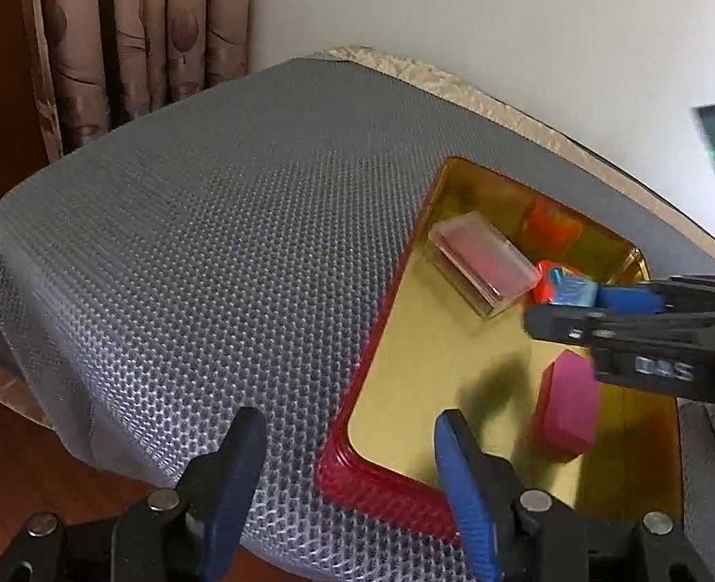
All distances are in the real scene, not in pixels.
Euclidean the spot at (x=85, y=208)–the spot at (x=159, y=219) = 6cm.
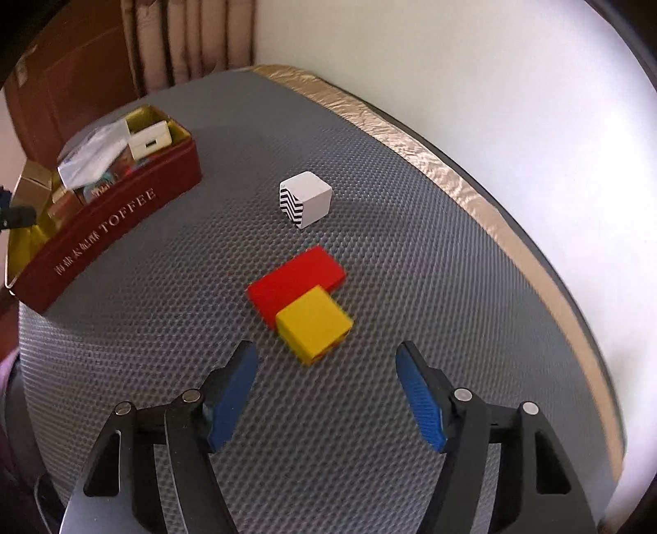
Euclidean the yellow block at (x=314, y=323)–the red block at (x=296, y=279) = 4cm.
